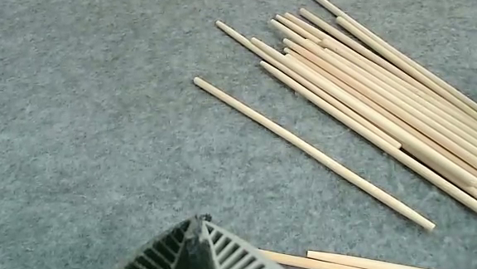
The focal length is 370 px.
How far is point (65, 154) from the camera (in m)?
0.274
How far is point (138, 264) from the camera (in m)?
0.103
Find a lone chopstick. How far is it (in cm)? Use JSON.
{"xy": [311, 154], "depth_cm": 24.7}
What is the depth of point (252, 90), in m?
0.293
